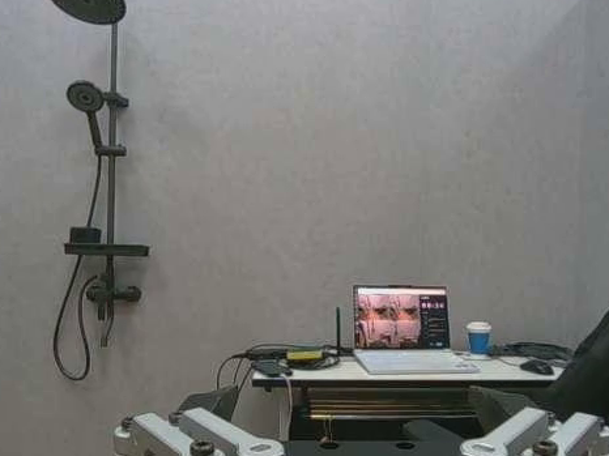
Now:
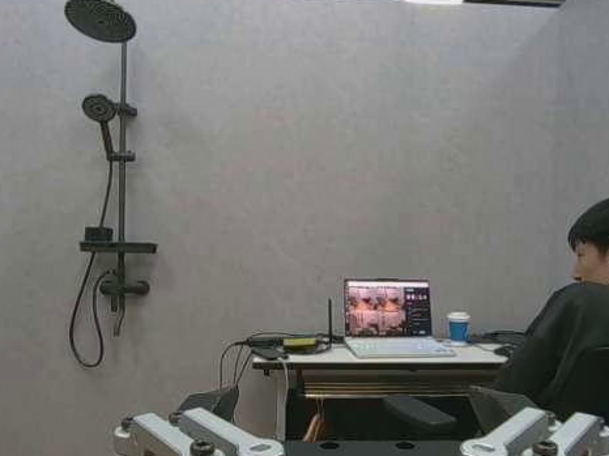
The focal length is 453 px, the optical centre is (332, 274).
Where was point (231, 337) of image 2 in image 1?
[230, 349]
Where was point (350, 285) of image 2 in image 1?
[360, 292]
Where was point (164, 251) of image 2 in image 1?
[156, 254]
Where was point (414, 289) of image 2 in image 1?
[431, 297]
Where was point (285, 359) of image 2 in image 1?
[289, 376]
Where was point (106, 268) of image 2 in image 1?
[94, 272]
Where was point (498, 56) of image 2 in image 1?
[521, 44]
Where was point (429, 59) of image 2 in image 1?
[446, 47]
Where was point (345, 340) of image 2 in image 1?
[355, 352]
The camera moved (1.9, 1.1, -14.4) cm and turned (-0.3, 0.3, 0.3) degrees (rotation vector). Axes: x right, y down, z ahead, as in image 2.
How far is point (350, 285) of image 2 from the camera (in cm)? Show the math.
Match in image 1: (360, 292)
Lens distortion: small
Without the rotation = (360, 292) rotated by (0.3, -0.3, -0.3) degrees = (358, 289)
Parallax in x = 358 - 350 = 8 px, too small to triangulate
Depth: about 160.8 cm
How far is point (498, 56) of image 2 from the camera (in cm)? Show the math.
Match in image 1: (521, 44)
Lens distortion: small
Without the rotation = (521, 44) rotated by (0.3, -0.3, -0.3) degrees = (518, 41)
Parallax in x = 518 - 498 = 20 px
Pixels from centre = 518 - 332 = 186 px
Depth = (focal length * move right - pixels from centre * move ahead) / parallax = (453 * 1.9 - 186 * (-14.4)) / 20 = (860.7 - (-2678.4)) / 20 = 3539.1 / 20 = 177.0 cm
